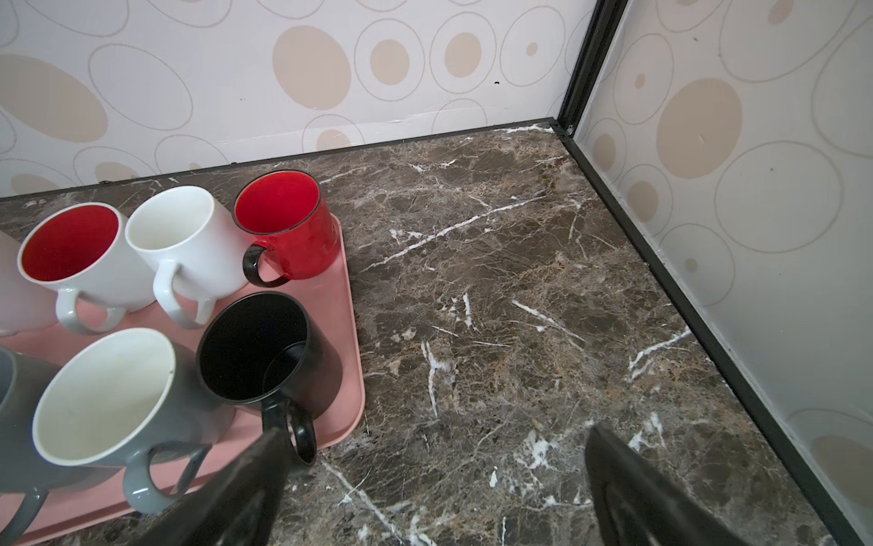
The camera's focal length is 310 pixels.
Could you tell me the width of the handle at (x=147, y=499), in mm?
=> 45
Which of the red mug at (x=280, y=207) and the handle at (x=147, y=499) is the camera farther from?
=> red mug
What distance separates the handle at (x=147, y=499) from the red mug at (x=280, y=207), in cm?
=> 25.8
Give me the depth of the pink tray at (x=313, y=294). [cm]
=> 35.2
